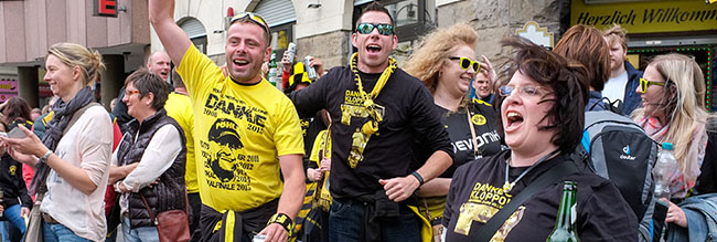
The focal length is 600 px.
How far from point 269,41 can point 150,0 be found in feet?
2.03

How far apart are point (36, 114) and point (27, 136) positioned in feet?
36.9

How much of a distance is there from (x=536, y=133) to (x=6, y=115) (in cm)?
724

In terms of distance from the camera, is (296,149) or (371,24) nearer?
(296,149)

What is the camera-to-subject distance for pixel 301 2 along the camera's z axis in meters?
11.1

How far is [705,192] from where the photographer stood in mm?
3357

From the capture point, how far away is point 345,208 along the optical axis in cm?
360

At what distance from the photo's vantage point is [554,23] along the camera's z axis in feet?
23.7

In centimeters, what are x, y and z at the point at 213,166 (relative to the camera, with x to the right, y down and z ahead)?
(-73, 23, 302)

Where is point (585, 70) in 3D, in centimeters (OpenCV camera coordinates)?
(81, -18, 215)

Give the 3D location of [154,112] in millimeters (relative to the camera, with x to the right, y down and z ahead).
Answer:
(-1504, -65, 4426)

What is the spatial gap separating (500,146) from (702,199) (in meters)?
1.16

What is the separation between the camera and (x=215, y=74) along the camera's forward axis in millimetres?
3148

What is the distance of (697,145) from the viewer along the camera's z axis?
3.22 metres

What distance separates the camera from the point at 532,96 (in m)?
2.04

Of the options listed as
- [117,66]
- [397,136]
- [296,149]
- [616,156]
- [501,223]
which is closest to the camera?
[501,223]

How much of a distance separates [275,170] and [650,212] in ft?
5.78

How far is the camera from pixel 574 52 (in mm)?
2713

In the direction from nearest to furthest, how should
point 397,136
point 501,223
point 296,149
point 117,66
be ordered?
point 501,223 < point 296,149 < point 397,136 < point 117,66

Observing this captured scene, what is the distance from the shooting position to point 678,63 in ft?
10.7

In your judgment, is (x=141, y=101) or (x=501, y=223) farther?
(x=141, y=101)

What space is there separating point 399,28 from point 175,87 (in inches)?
194
